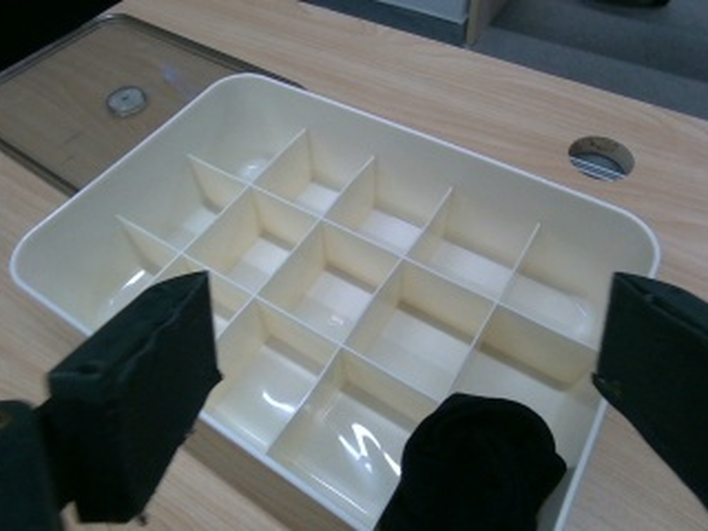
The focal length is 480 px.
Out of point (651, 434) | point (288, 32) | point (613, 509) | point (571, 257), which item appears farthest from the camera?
point (288, 32)

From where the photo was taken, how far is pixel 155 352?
0.07 metres

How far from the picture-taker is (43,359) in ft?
1.01

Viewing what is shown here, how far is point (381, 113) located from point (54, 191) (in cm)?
27.7

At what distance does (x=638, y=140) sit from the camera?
378 mm

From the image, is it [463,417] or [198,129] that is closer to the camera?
[463,417]

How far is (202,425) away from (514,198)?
0.22 meters

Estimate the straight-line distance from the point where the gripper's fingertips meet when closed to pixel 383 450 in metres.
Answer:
0.17

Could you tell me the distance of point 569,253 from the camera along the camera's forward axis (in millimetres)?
282

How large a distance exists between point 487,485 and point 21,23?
2.461 ft

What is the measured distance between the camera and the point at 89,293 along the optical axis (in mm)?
303

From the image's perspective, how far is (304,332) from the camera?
0.26 m

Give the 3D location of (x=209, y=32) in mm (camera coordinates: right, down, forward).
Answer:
(-155, -250, 517)

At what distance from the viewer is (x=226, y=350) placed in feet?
0.86

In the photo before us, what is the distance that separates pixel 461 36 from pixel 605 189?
1.22 meters

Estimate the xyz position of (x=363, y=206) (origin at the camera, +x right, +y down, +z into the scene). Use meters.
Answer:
(0.007, -0.041, 0.337)

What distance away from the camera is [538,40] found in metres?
1.41

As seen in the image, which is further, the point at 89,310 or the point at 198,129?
the point at 198,129

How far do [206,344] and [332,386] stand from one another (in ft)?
0.59

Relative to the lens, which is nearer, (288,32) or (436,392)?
(436,392)

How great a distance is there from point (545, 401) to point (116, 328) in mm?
249

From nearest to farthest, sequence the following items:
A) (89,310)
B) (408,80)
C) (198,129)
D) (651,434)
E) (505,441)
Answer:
(651,434), (505,441), (89,310), (198,129), (408,80)

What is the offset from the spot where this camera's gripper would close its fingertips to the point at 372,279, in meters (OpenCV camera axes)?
(0.001, 0.003, 0.198)

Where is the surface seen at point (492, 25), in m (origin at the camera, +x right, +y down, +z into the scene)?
(0.431, -0.746, 1.475)

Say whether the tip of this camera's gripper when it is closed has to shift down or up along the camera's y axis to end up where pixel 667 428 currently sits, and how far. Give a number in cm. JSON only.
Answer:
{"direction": "down", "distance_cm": 1.9}

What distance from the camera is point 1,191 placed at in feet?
1.30

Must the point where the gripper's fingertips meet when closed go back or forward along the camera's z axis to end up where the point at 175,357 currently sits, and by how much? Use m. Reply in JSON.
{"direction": "back", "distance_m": 0.036}
